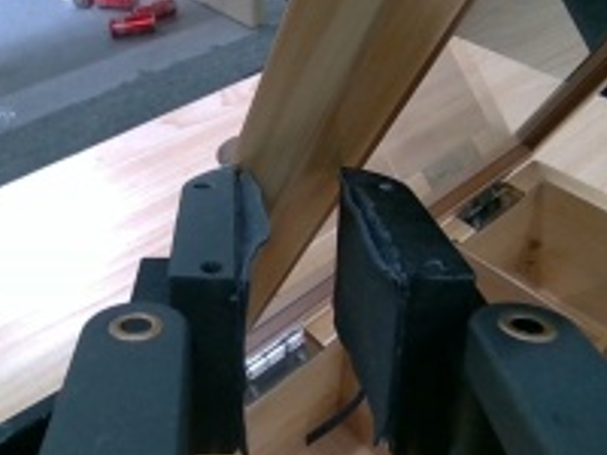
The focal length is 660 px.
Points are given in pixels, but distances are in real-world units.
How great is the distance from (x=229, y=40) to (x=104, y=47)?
15.25 inches

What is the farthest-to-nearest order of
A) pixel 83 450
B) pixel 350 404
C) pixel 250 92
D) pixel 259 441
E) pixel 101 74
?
pixel 101 74
pixel 250 92
pixel 350 404
pixel 259 441
pixel 83 450

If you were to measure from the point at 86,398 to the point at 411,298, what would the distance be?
3.6 centimetres

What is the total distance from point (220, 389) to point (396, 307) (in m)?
0.023

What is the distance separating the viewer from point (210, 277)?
74 millimetres

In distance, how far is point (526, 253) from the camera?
36.0 centimetres

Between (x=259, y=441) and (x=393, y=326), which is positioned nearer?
(x=393, y=326)

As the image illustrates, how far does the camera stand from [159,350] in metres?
0.065

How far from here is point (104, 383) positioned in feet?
0.199

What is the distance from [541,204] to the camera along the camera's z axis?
1.117 ft

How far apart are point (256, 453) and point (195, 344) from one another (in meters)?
0.202

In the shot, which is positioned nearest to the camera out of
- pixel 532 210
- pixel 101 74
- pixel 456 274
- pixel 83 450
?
pixel 83 450

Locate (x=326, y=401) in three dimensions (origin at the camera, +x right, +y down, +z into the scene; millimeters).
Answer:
(9, 73, 285)

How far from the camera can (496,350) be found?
0.226 ft

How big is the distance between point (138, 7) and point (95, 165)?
185.8 centimetres

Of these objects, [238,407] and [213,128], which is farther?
[213,128]

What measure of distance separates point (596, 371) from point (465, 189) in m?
0.245

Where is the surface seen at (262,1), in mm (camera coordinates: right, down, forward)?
(-130, -709, 2025)

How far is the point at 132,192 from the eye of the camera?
0.435 metres

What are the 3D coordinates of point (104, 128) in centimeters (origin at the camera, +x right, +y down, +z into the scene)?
(-50.8, -25.1, 162.8)

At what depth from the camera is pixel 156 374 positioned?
62 millimetres

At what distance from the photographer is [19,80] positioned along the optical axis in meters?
1.797

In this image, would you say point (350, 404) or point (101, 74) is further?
point (101, 74)
